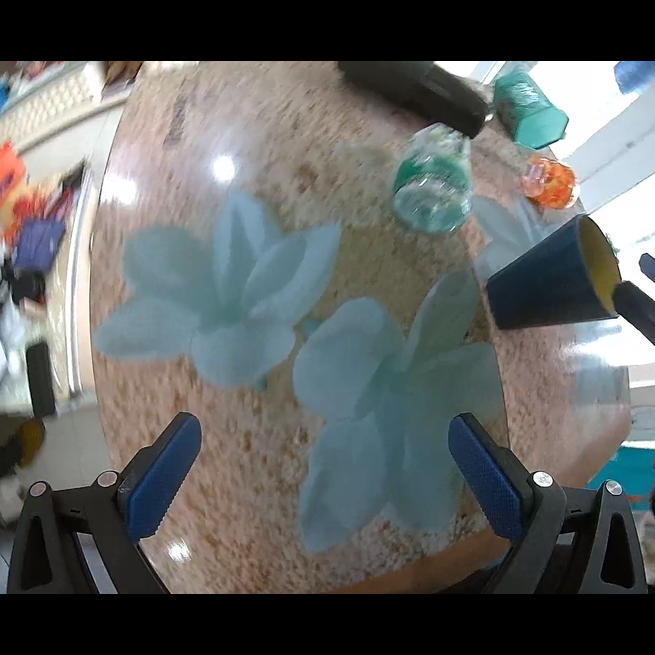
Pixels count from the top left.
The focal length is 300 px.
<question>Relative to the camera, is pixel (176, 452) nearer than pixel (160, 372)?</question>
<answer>yes</answer>
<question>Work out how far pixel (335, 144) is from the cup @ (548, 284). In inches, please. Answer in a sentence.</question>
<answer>The distance of pixel (335, 144) from the cup @ (548, 284) is about 8.8 inches.</answer>
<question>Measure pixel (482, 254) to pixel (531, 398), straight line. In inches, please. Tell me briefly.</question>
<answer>As the crow flies, pixel (482, 254) to pixel (531, 398) is 5.9 inches.</answer>
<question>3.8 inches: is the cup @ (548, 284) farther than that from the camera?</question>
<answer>yes</answer>
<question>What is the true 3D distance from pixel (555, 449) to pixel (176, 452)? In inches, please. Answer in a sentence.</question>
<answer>The actual distance between pixel (555, 449) and pixel (176, 452) is close to 13.6 inches.</answer>
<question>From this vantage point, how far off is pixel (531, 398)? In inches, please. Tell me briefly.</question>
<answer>The z-distance from the camera to pixel (531, 398) is 9.2 inches.</answer>
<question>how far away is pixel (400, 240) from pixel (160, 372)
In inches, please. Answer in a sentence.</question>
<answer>The real-world distance between pixel (160, 372) and pixel (400, 240) is approximately 8.5 inches.</answer>
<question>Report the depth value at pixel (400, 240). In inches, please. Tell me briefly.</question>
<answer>Along the camera's viewing axis, pixel (400, 240) is 9.3 inches out.</answer>
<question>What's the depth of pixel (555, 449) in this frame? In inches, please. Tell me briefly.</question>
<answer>Pixel (555, 449) has a depth from the camera of 9.1 inches.</answer>
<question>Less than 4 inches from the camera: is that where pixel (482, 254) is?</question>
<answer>no</answer>
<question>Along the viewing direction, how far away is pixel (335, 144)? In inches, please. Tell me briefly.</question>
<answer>The image puts pixel (335, 144) at a depth of 9.7 inches.</answer>
